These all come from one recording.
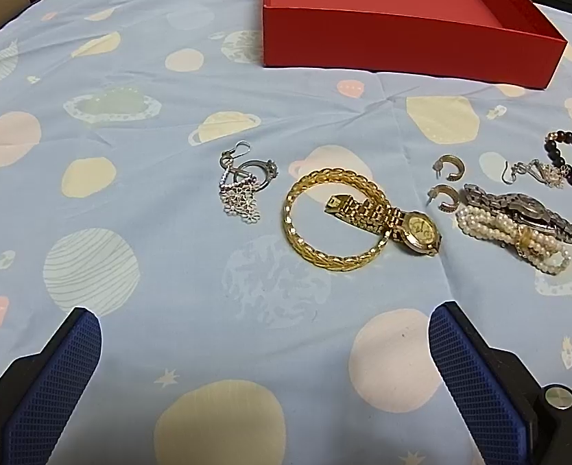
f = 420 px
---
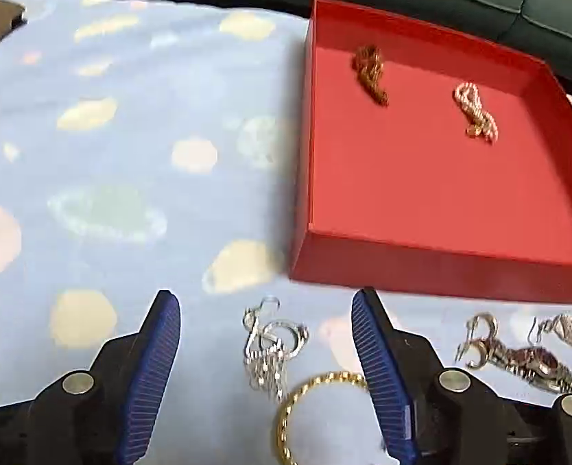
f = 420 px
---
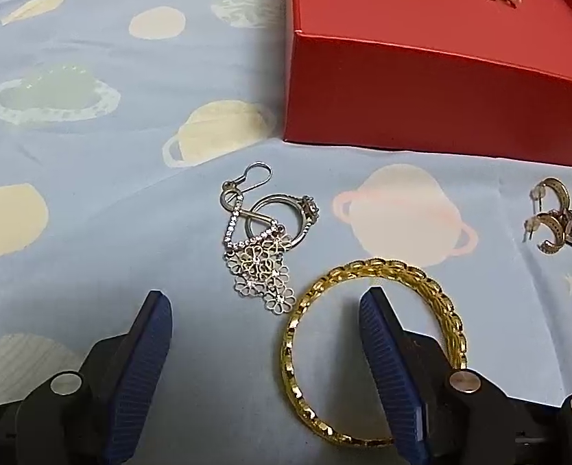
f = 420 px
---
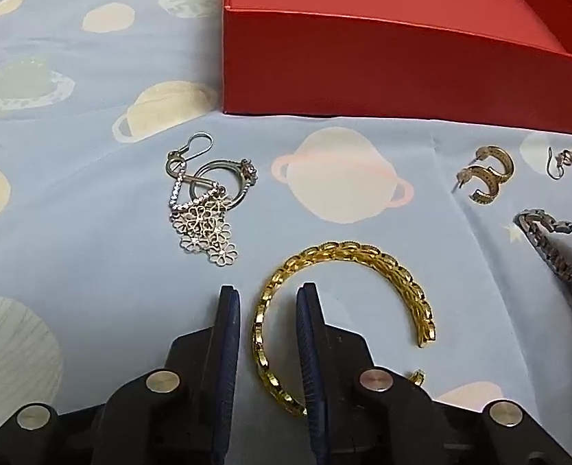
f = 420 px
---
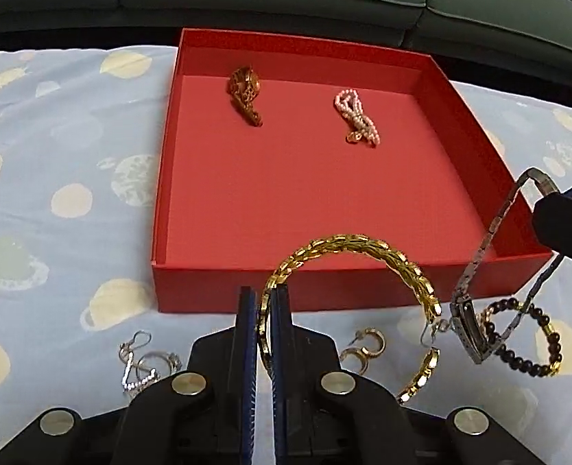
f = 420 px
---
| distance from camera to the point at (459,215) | 312 millimeters |
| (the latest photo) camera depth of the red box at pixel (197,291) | 205 millimeters |
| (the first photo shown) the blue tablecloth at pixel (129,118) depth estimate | 258 millimeters |
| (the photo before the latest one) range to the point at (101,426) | 66 millimeters |
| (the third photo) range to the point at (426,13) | 214 millimeters |
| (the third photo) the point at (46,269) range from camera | 124 millimeters |
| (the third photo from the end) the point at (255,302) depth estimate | 128 millimeters |
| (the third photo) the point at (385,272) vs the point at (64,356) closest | the point at (64,356) |
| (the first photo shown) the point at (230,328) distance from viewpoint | 184 millimeters |
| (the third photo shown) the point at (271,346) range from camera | 122 millimeters |
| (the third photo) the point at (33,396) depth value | 69 millimeters |
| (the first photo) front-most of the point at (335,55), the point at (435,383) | the point at (435,383) |
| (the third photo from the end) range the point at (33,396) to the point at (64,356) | 46 millimeters |
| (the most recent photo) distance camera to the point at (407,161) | 340 millimeters |
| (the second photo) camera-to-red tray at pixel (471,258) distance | 194 millimeters |
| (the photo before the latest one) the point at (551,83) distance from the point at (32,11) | 279 millimeters |
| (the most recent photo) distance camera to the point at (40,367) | 189 millimeters |
